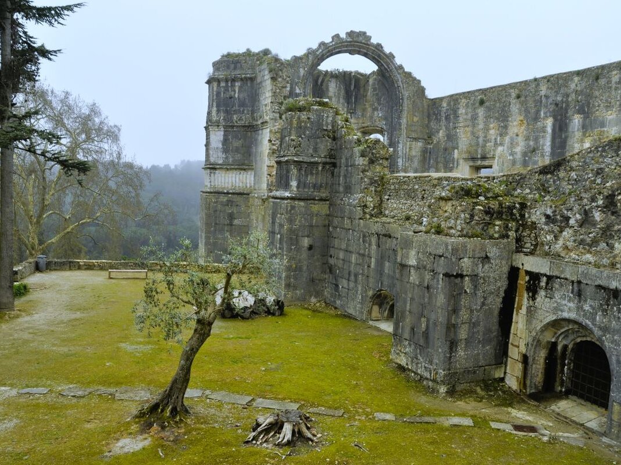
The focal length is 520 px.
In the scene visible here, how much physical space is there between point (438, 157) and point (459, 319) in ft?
39.5

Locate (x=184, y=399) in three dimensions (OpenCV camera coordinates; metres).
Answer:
(-1.77, 2.34, 7.31)

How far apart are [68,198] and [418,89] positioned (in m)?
44.7

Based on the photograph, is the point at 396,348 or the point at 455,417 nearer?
the point at 455,417

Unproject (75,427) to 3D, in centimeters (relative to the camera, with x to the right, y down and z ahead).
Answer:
(-289, 240, 638)

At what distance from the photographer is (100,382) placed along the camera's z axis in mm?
7961

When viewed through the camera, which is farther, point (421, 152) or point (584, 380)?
point (421, 152)

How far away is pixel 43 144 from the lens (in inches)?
882

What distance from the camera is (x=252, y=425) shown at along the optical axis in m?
6.44

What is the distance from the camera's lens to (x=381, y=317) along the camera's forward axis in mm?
12137

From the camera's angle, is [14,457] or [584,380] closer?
[14,457]

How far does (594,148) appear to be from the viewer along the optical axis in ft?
22.8

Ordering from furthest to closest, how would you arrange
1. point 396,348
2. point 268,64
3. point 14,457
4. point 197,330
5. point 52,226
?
point 52,226 → point 268,64 → point 396,348 → point 197,330 → point 14,457

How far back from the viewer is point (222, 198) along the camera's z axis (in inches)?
782

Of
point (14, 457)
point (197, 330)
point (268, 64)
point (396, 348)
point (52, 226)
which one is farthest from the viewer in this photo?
point (52, 226)

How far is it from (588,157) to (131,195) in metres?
20.2

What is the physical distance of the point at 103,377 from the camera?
8.16m

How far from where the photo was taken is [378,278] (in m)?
11.5

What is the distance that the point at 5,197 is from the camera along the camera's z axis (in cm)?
1236

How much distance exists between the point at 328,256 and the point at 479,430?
24.8ft

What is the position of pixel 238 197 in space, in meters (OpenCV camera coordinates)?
(-2.73, -1.32, 19.71)

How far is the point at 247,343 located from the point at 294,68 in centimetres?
1074

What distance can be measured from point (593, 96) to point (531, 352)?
342 inches
